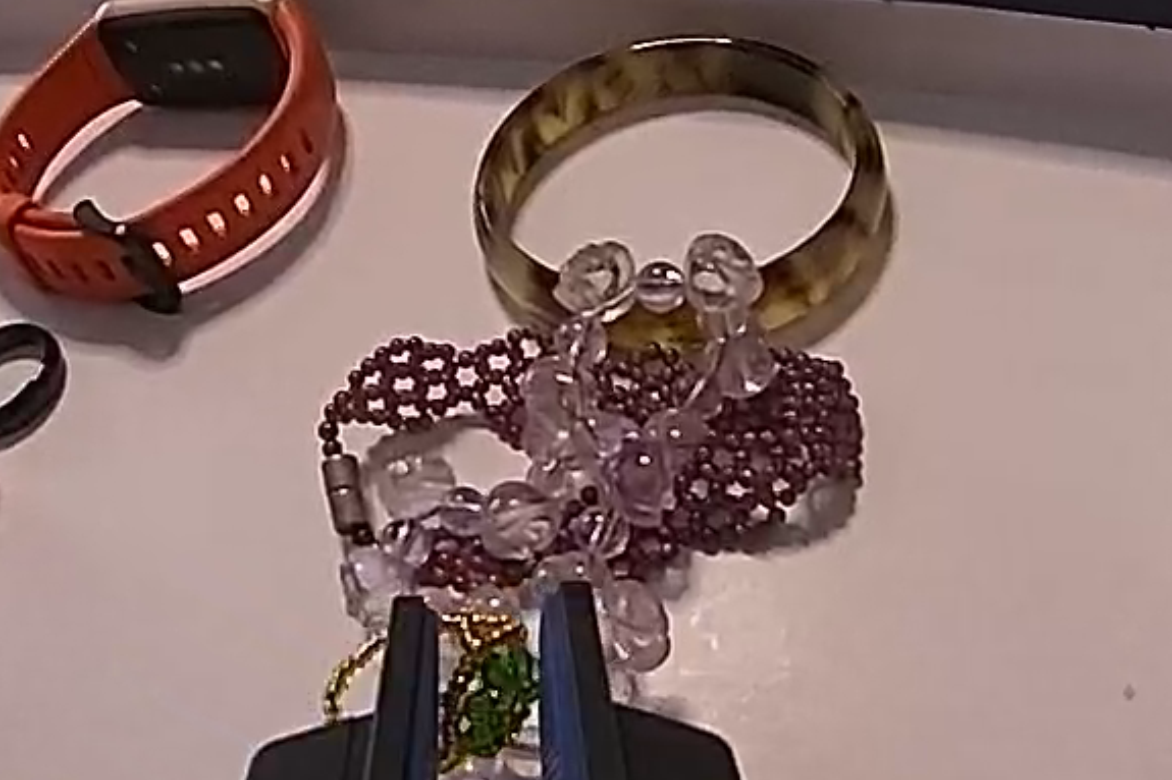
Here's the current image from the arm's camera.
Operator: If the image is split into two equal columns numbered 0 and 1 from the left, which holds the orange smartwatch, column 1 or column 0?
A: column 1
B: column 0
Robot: B: column 0
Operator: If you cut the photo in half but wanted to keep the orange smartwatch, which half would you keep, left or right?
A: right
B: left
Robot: B: left
